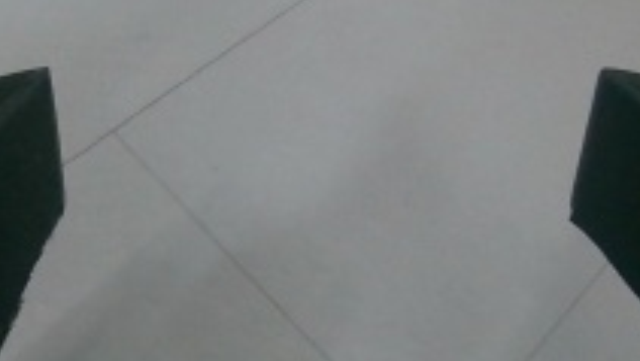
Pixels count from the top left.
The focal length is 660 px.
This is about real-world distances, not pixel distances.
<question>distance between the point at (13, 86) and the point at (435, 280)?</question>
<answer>87 mm.</answer>
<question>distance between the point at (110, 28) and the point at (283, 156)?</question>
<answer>51 mm.</answer>
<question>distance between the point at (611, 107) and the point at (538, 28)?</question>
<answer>83 mm.</answer>
